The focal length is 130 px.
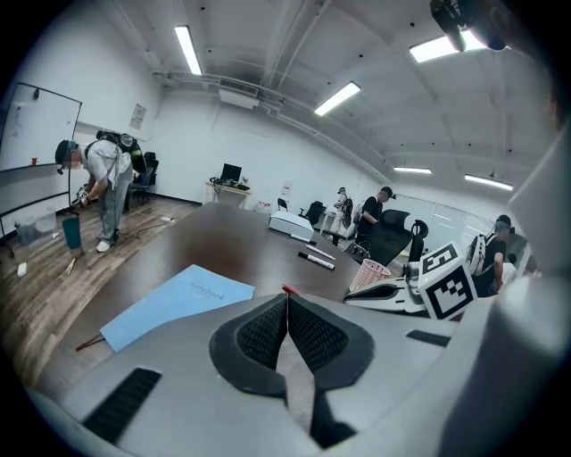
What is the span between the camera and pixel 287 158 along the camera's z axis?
3632mm

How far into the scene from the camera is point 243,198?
3328mm

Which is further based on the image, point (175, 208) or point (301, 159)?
point (301, 159)

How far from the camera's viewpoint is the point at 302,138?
3574mm

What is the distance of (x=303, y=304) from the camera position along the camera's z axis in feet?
0.292

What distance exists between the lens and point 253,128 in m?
3.131

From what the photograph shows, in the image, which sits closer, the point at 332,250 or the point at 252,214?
the point at 332,250

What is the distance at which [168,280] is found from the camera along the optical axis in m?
0.187

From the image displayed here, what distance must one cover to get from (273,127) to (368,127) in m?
2.877

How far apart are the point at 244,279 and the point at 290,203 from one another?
12.624 ft

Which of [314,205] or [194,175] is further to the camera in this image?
[314,205]

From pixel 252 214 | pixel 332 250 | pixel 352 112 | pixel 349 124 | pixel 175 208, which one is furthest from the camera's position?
pixel 349 124

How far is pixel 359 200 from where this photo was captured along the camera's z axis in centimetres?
478.8

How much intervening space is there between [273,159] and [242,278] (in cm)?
383.8

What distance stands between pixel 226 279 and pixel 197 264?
0.306 ft

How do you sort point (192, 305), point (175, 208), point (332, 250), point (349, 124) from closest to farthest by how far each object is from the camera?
1. point (192, 305)
2. point (332, 250)
3. point (175, 208)
4. point (349, 124)

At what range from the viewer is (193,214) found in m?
0.561

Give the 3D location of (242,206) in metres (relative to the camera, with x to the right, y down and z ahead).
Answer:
(-1.153, -0.567, 3.389)

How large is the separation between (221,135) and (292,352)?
4.216 m

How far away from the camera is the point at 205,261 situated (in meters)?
0.296

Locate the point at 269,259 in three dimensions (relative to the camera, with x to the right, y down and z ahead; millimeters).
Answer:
(-52, 97, 412)

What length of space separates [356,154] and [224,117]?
4157 millimetres

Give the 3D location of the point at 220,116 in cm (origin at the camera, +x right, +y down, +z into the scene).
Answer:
(-175.4, -299.6, 277.5)
